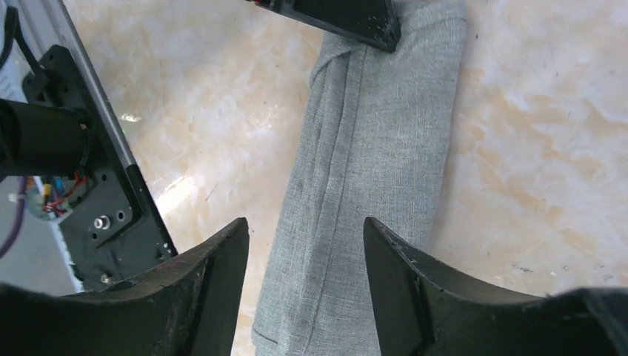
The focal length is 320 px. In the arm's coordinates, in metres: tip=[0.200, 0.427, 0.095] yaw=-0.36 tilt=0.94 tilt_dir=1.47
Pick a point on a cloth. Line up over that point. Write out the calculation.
Cloth: pixel (367, 170)
Going straight down, the gripper lands at: (337, 215)
Gap right in the image: about 0.017 m
Gap up in the image: about 0.028 m
Image right, in the arm's axes = (cos(yaw), sin(yaw)) = (cos(-0.36), sin(-0.36)) = (0.936, -0.352)
Image up, in the arm's axes = (-sin(yaw), cos(yaw)) = (0.352, 0.936)
Move = gap right * image right + gap up * image up = 0.017 * (0.936, -0.352) + 0.028 * (0.352, 0.936) = (0.026, 0.020) m
Target = tip + move = (0.200, 0.427) + (0.026, 0.020) = (0.226, 0.447) m
Distance to move = sqrt(0.026^2 + 0.020^2) = 0.033 m
Lined up before the move (within 0.02 m)? 0.033 >= 0.02, so no
